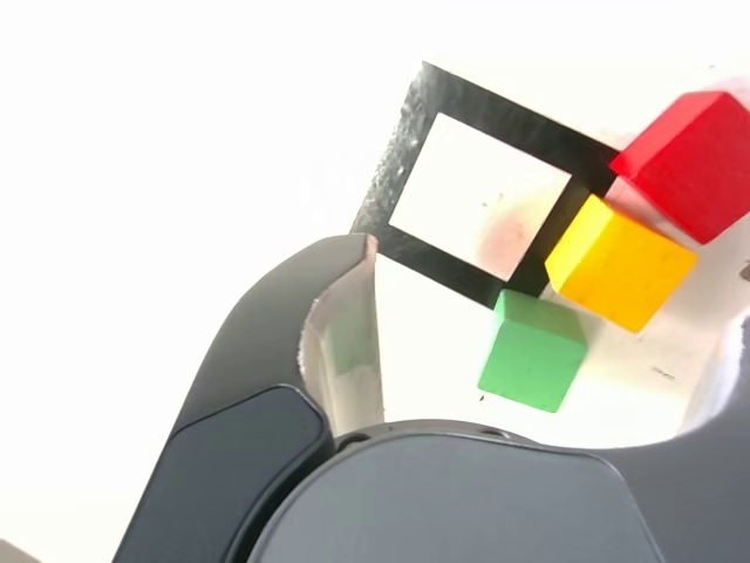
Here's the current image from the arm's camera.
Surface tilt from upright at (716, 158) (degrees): 90
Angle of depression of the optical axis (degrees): 65
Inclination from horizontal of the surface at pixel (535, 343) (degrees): 7
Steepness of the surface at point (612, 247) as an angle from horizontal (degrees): 2
